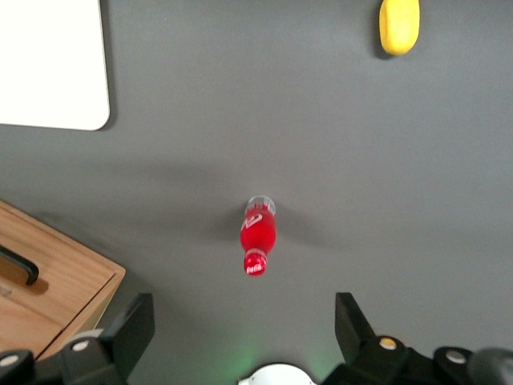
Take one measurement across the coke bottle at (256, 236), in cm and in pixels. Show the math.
True size ≈ 5.2 cm
Opposite edges: (240, 236), (276, 236)
Size in pixels = 276 - 240 = 36 px
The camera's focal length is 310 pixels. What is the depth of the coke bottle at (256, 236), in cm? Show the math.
Distance from the camera = focal length * true size / size in pixels = 310 * 5.2 / 36 = 44.8 cm
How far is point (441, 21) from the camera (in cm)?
44.3
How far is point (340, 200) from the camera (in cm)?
53.9
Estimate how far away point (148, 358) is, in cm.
67.4
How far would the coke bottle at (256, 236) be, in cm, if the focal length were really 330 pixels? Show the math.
Distance from the camera = focal length * true size / size in pixels = 330 * 5.2 / 36 = 47.7 cm
